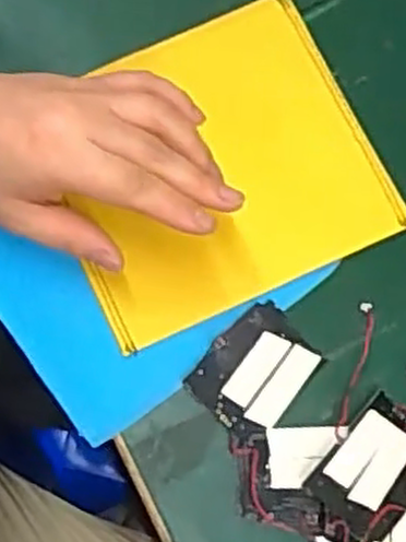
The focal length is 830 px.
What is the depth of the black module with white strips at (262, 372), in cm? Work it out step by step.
Edge pixels: (285, 315), (199, 401)
Physical size ≈ 6.3 cm
Apparent size = √((285 − 199)² + (401 − 315)²) = 122 px
Distance = focal length × physical size / apparent size = 830 × 6.3 / 122 = 42.9 cm
